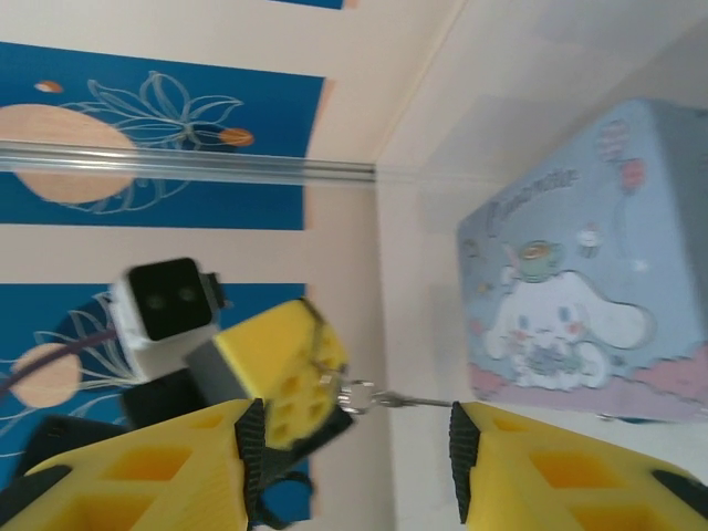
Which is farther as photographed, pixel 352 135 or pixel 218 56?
pixel 352 135

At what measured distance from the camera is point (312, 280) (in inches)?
33.32

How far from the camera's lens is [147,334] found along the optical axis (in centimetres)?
21.5

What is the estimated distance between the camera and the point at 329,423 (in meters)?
0.209

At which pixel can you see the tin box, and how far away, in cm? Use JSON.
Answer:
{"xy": [575, 300], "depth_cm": 20.6}

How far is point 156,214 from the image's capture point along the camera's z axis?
0.819 meters

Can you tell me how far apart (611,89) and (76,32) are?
1.969ft

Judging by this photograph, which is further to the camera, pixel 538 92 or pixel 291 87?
pixel 291 87

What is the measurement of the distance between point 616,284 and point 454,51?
16.43 inches

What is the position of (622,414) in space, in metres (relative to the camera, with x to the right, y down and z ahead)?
(0.113, 0.062, 0.180)

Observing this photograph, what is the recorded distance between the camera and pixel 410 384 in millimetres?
641

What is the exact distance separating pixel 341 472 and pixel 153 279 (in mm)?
651

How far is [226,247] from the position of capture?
0.830m

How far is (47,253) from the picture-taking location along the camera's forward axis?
0.763 m

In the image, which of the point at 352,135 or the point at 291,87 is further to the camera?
the point at 352,135

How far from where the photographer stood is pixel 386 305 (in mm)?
766

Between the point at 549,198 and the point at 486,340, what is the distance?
10.6 centimetres

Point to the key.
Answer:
(404,402)

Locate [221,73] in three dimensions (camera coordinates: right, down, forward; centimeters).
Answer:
(-18.6, -27.5, 62.0)
